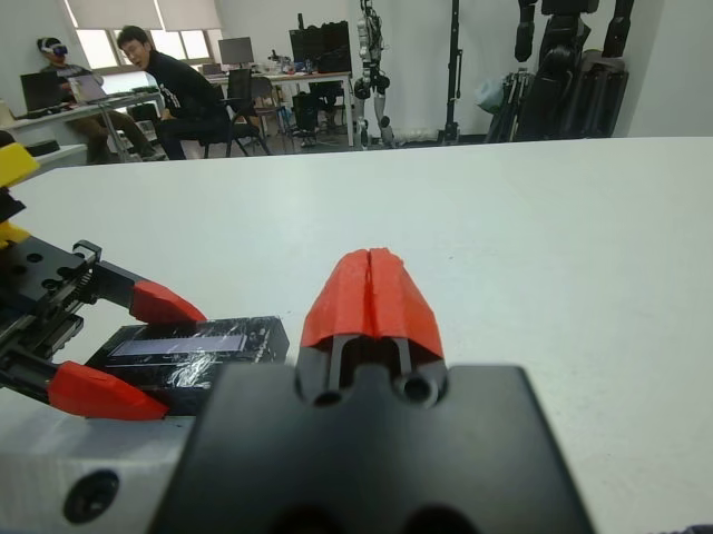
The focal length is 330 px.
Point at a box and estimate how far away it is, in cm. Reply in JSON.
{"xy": [174, 362], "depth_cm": 17.9}
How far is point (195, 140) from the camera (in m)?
2.54
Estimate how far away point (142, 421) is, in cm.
18.3
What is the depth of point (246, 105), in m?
2.74
